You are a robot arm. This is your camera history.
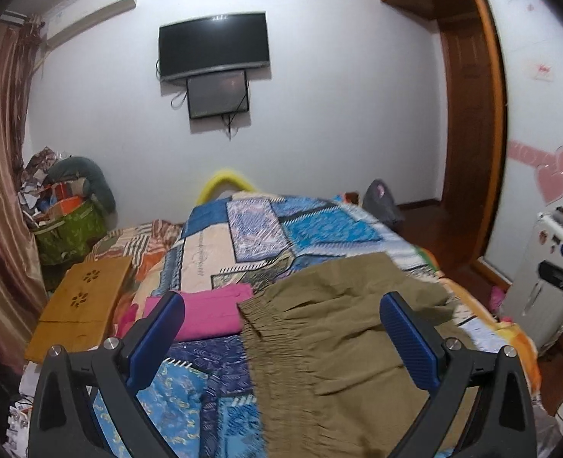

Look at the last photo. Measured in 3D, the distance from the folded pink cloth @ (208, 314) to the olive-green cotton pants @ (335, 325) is 262 millimetres.
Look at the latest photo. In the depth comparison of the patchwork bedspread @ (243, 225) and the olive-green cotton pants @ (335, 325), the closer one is the olive-green cotton pants.
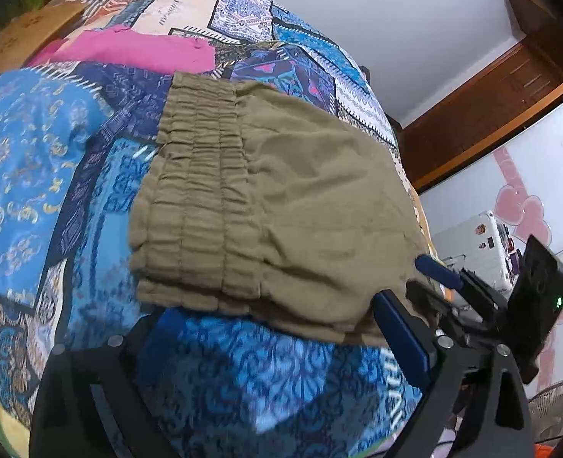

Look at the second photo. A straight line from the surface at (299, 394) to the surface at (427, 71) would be 2403 millimetres long.
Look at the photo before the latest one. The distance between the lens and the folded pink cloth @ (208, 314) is 456 millimetres.
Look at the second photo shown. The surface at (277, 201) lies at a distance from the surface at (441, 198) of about 1511 millimetres.
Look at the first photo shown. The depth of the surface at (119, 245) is 899 millimetres.
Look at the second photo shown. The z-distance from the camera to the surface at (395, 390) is 113 millimetres.
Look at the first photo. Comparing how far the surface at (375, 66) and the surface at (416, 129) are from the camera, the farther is the surface at (416, 129).
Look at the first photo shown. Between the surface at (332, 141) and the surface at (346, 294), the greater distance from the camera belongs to the surface at (332, 141).
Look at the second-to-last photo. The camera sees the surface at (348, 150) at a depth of 1738 millimetres.
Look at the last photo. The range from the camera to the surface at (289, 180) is 141 millimetres.
